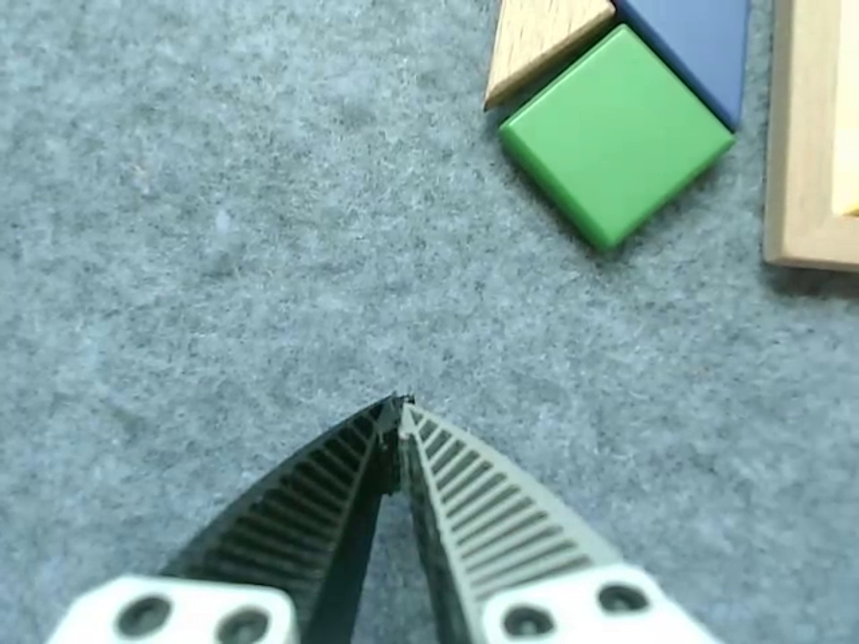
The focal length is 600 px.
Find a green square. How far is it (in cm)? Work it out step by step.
Location: (615, 137)
Edges: (549, 195), (678, 79)
Apparent span = sqrt((678 - 549)**2 + (195 - 79)**2) = 173 px
Real span ~ 3.6 cm
Distance = focal length * real span / apparent span = 600 * 3.6 / 173 = 12.5 cm
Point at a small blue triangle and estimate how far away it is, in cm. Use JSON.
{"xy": [699, 36], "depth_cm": 12.7}
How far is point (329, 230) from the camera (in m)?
0.137
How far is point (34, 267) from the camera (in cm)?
14.0
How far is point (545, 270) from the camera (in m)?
0.134
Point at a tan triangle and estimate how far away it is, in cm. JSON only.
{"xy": [538, 30], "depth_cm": 12.9}
